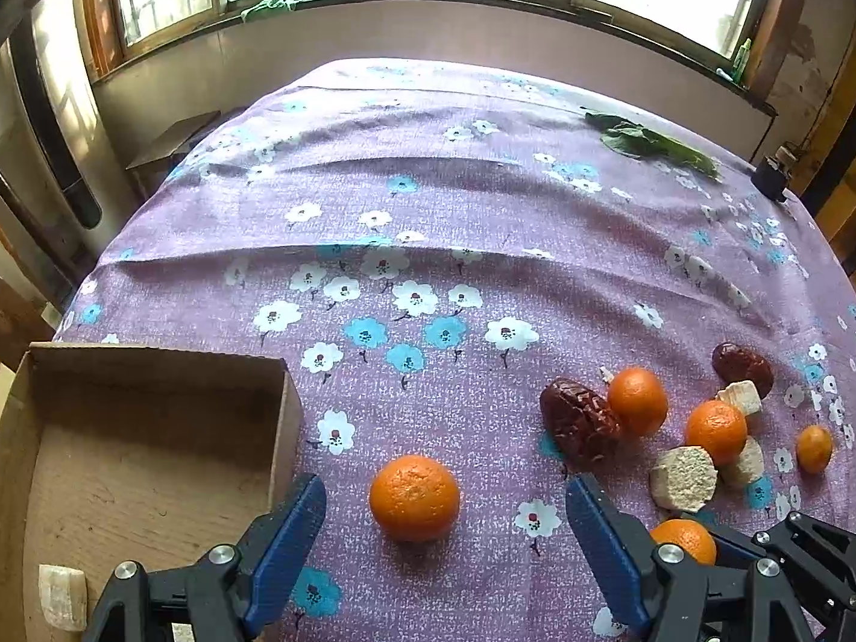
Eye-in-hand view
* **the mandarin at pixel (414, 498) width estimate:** 3 centimetres
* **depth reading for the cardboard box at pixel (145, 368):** 14 centimetres
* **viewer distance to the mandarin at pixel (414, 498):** 13 centimetres
